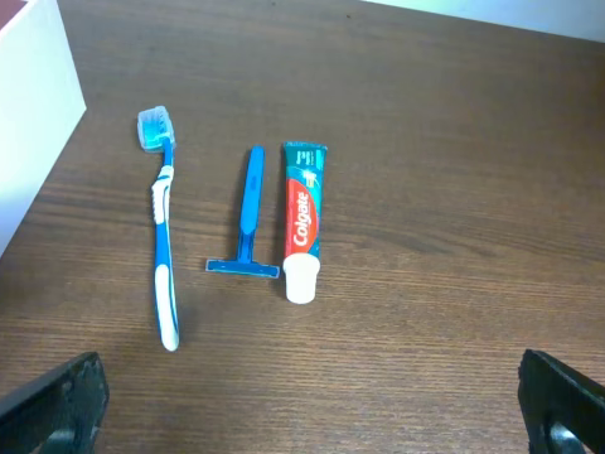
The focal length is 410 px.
[request] Compared with the jaws, is the toothbrush at 156,133 on the left or the right? Reply in plain English.
[reply] left
[request] How far up or down in the gripper frame must the TCP shift to be aligned with the toothbrush at 156,133? Reply in plain English.
[reply] About 0.8 cm up.
[request] Looking at the image, how far left or right of the fingertips is the blue razor at 243,265? Reply in plain English.
[reply] Just about 3.7 cm left.
[request] From where this photo was taken, how far away is the blue razor at 243,265? Reply in plain English.
[reply] The blue razor at 243,265 sits about 25.1 cm away.
